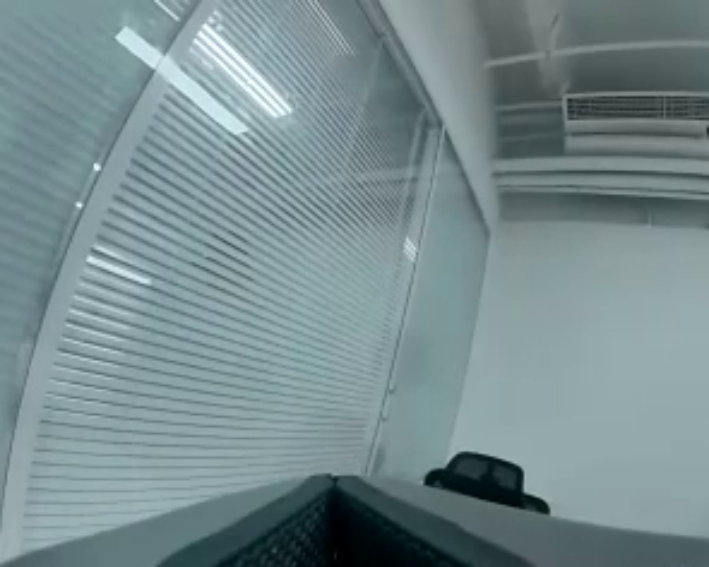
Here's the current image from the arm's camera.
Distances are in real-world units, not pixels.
d(pixel (44, 371), pixel (373, 34)) ... 120.3 centimeters
d(pixel (544, 275), pixel (68, 61)) ... 238.7 centimeters
d(pixel (169, 186), pixel (248, 210)) ... 17.3 centimeters
distant one of pixel (44, 371), pixel (248, 210) ... pixel (248, 210)
pixel (373, 34) camera depth ... 102.5 centimeters
pixel (68, 61) depth (from camera) ... 37.1 centimeters
deeper of pixel (544, 275) and pixel (39, 265) ... pixel (544, 275)
depth at pixel (169, 186) ... 53.4 centimeters
